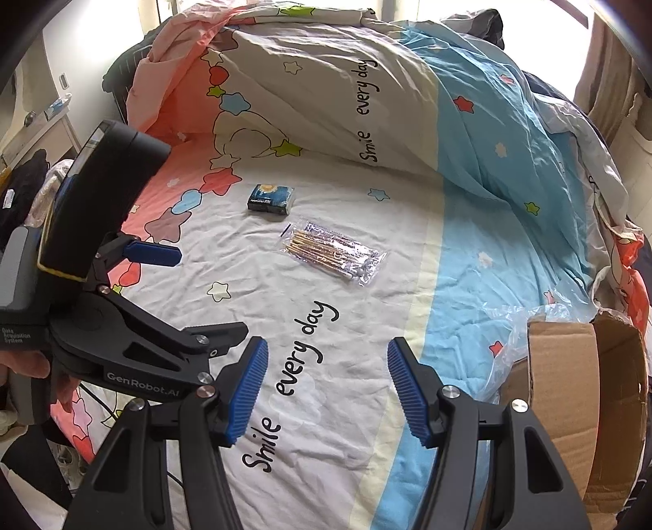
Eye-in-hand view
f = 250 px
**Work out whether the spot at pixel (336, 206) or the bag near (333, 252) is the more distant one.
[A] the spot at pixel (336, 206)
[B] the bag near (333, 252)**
A

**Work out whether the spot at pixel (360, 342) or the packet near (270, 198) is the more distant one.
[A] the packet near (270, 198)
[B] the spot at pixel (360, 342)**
A

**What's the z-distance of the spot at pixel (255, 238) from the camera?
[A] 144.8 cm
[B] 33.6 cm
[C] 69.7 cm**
B

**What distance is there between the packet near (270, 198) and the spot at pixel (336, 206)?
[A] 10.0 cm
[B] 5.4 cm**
A

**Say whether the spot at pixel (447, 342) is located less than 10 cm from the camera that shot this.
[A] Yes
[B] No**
B

